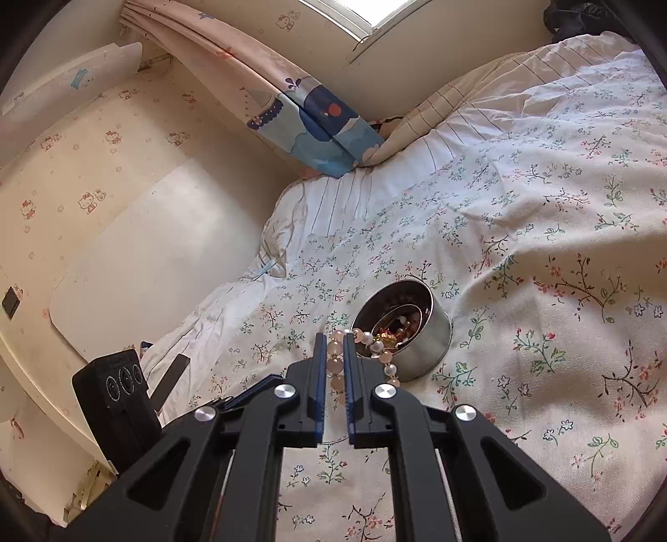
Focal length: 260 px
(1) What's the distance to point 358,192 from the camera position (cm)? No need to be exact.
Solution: 80 cm.
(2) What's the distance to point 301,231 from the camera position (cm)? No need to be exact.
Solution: 80 cm.
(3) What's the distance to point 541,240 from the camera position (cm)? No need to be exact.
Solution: 17 cm.
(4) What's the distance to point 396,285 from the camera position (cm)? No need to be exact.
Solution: 28 cm.
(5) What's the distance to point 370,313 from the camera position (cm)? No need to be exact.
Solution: 29 cm.
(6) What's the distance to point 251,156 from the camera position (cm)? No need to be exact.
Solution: 118 cm.
